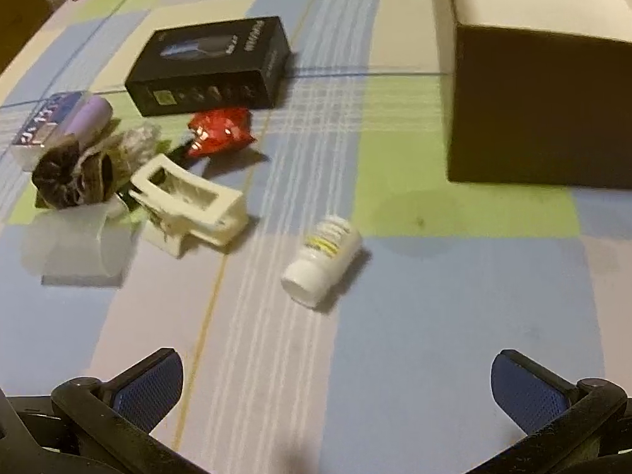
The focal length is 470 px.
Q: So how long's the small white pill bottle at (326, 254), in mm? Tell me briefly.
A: 52 mm end to end.
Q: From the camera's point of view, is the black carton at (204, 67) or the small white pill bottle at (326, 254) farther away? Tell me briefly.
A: The black carton, it's more distant.
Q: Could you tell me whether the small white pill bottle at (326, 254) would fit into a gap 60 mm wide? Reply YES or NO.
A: YES
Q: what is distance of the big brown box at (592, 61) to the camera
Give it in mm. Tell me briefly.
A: The camera is 212 mm from the big brown box at (592, 61).
